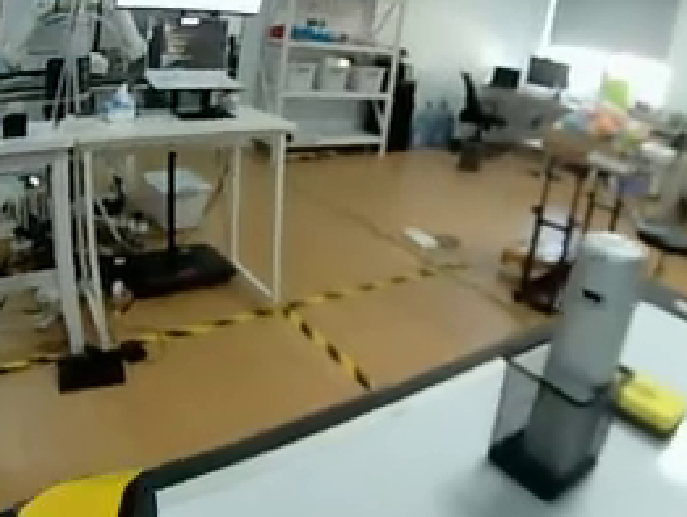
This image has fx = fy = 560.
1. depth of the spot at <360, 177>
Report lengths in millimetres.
Estimated at 4330 mm.
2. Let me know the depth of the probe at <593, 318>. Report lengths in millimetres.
Estimated at 333 mm.
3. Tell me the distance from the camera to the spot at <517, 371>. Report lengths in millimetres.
I'd say 375 mm.
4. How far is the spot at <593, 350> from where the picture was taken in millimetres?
Maybe 339 mm.
